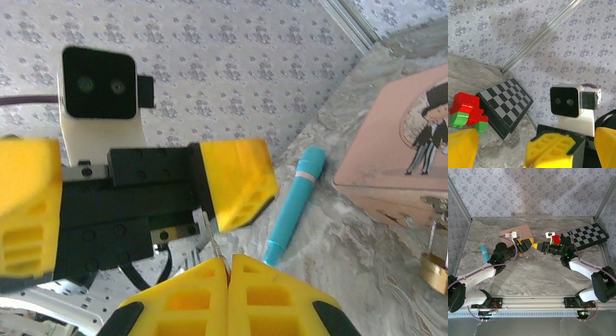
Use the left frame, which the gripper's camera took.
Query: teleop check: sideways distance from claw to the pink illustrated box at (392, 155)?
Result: 18.1 centimetres to the right
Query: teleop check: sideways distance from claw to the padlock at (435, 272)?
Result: 19.5 centimetres to the right
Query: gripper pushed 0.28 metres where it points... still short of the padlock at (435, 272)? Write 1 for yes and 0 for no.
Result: 0
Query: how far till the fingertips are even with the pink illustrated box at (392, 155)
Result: Roughly 20.1 centimetres
